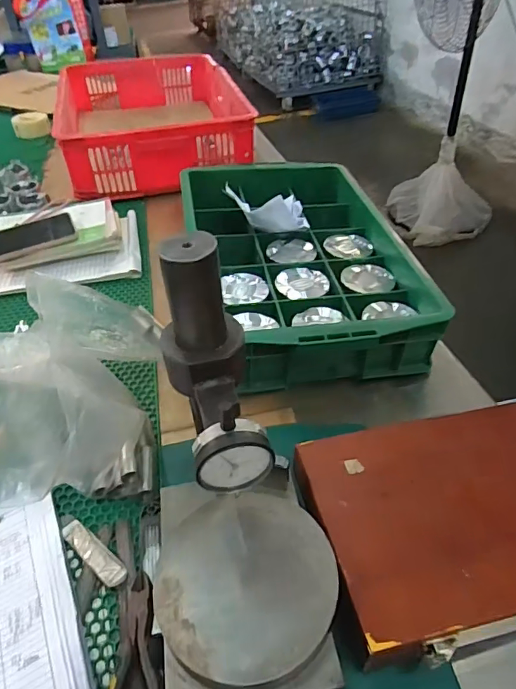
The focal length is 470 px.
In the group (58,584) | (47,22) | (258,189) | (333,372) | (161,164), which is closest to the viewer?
(58,584)

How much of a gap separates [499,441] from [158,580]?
0.374 metres

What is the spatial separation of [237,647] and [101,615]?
15.9 cm

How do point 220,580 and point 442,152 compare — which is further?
point 442,152

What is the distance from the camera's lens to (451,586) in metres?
0.396

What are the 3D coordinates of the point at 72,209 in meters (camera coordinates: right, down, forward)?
(-0.353, -0.256, 0.903)

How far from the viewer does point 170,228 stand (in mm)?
1026

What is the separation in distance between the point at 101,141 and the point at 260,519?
85.7 centimetres

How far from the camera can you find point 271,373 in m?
0.590

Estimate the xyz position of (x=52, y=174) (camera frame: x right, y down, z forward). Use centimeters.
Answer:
(-50.9, -42.1, 117.6)

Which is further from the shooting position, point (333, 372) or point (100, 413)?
point (333, 372)

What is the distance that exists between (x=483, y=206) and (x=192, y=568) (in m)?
2.160

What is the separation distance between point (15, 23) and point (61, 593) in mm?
2329

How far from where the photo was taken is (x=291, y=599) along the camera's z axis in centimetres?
36.1

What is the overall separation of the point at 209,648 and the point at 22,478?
0.639ft

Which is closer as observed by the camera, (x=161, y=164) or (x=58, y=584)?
(x=58, y=584)

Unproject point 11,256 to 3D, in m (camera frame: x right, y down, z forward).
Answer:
(-0.430, -0.153, 0.828)

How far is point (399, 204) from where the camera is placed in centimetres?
236.7

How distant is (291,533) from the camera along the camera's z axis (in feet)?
1.321

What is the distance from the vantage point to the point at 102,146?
3.209 ft

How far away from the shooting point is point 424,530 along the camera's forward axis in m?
0.434

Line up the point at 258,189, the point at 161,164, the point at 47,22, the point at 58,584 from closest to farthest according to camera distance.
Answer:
the point at 58,584, the point at 258,189, the point at 161,164, the point at 47,22

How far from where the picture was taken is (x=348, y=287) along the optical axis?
710mm
